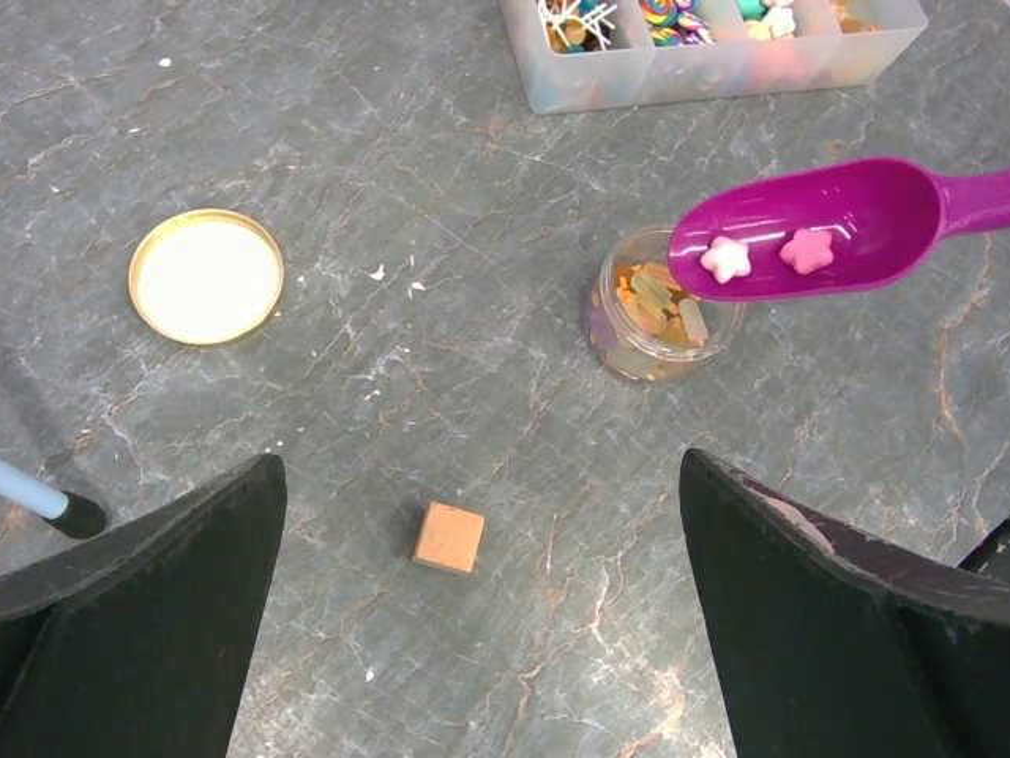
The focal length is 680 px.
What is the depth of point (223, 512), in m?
0.11
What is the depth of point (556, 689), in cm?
36.3
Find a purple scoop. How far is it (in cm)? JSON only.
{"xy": [889, 206], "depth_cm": 30.3}
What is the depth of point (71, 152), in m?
0.41
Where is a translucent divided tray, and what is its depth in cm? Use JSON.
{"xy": [633, 75], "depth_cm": 45.4}
